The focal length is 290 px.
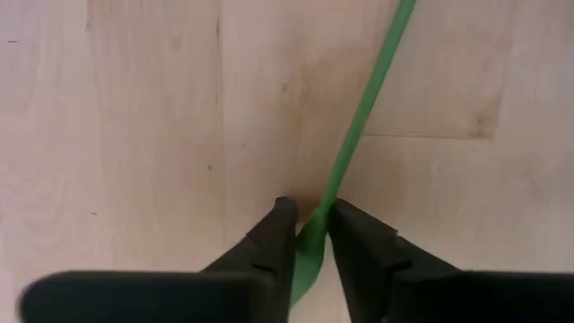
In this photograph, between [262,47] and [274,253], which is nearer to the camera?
[274,253]

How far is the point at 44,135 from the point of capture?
100 mm

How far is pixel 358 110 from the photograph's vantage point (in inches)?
3.50

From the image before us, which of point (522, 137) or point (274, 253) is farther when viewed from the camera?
point (522, 137)

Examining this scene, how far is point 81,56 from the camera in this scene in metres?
0.093

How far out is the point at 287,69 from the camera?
0.088 m

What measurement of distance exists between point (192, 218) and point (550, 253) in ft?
0.387

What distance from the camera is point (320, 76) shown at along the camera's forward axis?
0.087 m

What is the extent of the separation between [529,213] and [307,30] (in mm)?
89

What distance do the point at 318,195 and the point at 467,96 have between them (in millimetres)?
54

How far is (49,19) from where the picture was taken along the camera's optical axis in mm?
91

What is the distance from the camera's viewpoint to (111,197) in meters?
0.103

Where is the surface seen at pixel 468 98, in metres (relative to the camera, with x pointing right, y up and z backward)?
(0.053, 0.020, -0.085)

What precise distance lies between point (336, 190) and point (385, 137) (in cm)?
2.2

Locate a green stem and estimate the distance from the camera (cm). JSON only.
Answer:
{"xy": [353, 133], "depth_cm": 8.9}

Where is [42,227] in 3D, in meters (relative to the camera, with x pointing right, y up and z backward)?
(-0.093, -0.024, -0.109)

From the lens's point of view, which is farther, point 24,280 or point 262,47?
point 24,280

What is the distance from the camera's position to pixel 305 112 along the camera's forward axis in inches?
3.53
